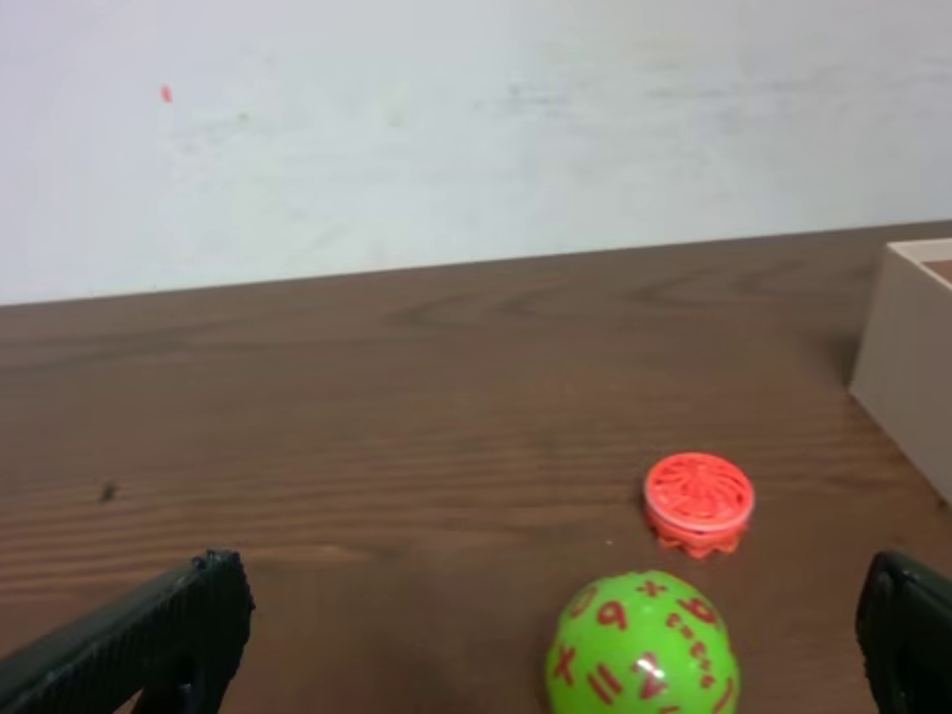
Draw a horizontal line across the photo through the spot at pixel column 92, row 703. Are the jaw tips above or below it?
above
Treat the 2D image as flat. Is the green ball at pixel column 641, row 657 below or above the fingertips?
below
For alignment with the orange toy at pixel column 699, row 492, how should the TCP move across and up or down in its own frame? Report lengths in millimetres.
76 mm right; 124 mm down
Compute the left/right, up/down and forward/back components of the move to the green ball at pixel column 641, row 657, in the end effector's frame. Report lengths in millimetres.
31 mm right; 98 mm down; 67 mm forward
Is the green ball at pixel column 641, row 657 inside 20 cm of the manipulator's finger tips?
yes
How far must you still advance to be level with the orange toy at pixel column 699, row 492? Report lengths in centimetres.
18.2 cm
